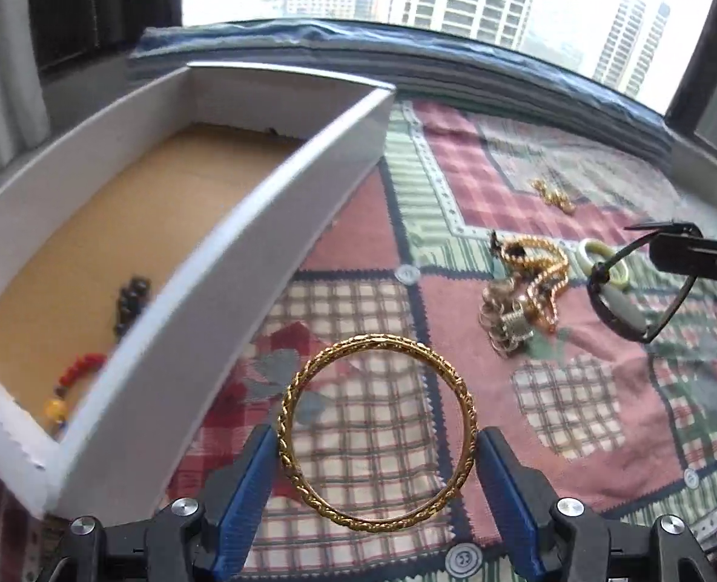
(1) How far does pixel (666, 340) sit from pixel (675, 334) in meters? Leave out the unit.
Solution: 0.041
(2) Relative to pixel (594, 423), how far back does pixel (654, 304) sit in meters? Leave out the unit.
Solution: 0.108
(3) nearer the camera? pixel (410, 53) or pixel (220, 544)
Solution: pixel (220, 544)
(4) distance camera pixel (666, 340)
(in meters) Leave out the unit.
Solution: 0.310
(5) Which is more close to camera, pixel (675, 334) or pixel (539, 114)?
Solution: pixel (675, 334)
